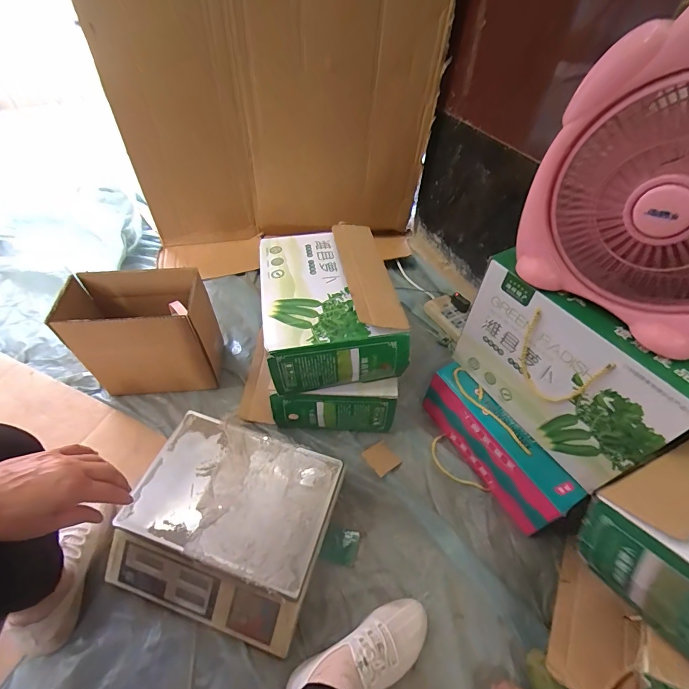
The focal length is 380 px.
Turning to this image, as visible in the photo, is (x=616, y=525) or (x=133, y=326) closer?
(x=616, y=525)

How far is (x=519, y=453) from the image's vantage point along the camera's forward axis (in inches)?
27.66

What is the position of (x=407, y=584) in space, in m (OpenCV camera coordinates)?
(0.113, 0.432, 0.677)

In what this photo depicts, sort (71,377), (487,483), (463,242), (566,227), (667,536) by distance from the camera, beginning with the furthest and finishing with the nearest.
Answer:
(463,242) > (71,377) > (487,483) > (566,227) > (667,536)

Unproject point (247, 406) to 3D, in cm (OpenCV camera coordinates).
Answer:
(-24.3, 15.6, 94.2)

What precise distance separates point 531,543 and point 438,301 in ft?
2.134

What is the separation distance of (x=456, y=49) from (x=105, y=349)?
1.046 m

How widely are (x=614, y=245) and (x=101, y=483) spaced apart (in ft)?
2.230

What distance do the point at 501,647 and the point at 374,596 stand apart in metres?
0.217

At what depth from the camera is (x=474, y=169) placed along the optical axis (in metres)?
0.970

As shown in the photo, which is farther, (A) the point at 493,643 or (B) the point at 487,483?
(B) the point at 487,483

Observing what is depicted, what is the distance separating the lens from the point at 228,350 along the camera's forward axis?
1.006m

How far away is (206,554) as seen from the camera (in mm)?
604

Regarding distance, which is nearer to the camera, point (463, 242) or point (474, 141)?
point (474, 141)

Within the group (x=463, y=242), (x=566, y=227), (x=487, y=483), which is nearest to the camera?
(x=566, y=227)

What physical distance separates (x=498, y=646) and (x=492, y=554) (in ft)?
0.446

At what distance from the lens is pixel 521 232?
1.913ft

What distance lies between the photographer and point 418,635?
0.603 m

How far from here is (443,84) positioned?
961mm

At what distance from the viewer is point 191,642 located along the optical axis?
0.614m

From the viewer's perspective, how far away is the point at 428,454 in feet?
2.744

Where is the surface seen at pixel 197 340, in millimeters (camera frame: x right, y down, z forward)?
(-298, -8, 764)

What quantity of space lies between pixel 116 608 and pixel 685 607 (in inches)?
31.66
